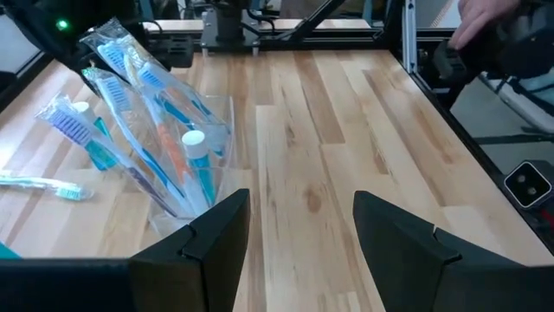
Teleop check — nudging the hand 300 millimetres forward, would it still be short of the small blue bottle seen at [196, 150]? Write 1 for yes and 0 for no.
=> 0
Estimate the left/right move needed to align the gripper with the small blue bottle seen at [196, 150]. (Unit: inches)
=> Close to 3.7 inches to the left.
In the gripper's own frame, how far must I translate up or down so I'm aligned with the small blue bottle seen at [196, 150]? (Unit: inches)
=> Shift 1.3 inches down.
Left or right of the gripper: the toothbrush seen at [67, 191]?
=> I'd say left.
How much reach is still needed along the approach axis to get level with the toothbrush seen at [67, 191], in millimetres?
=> Approx. 200 millimetres.
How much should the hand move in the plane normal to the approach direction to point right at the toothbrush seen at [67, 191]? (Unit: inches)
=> It's 10.3 inches to the left and 3.7 inches down in the gripper's frame.
